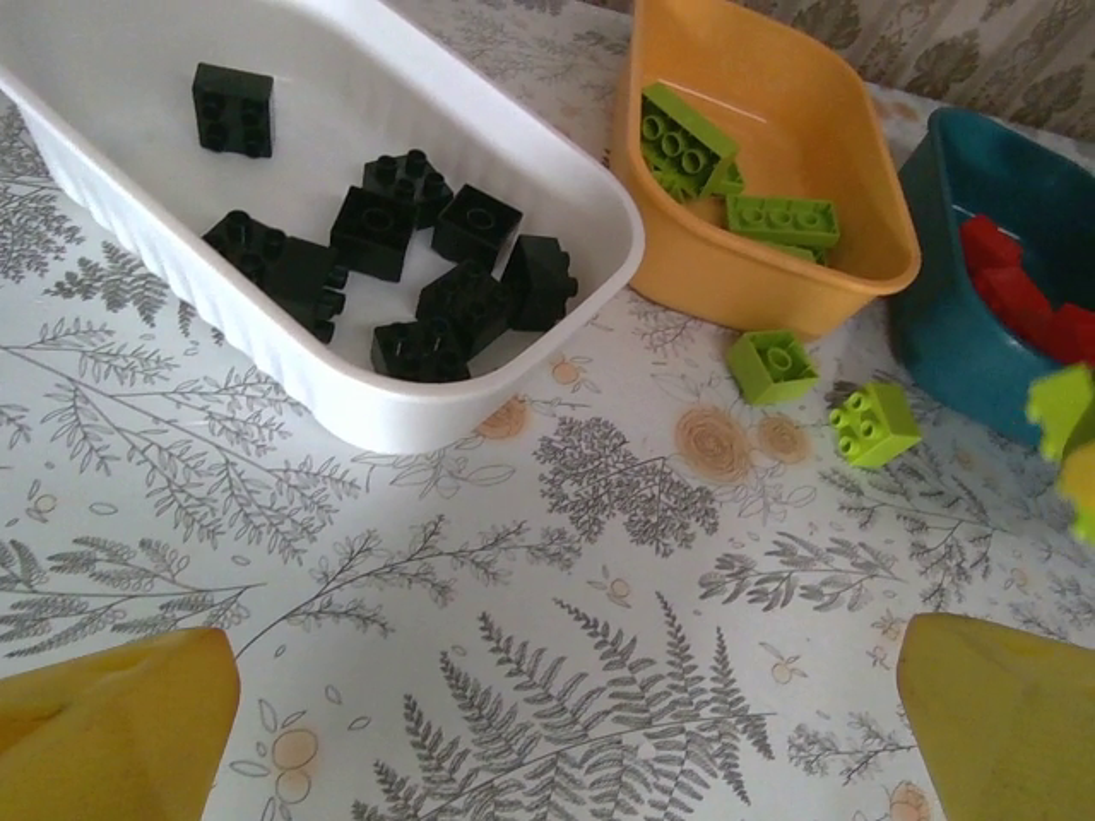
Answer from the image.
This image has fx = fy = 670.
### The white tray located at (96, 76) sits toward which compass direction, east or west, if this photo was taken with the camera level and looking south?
east

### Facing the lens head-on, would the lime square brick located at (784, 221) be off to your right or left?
left

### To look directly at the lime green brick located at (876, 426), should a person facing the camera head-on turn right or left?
left

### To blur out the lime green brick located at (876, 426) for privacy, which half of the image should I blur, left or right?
right

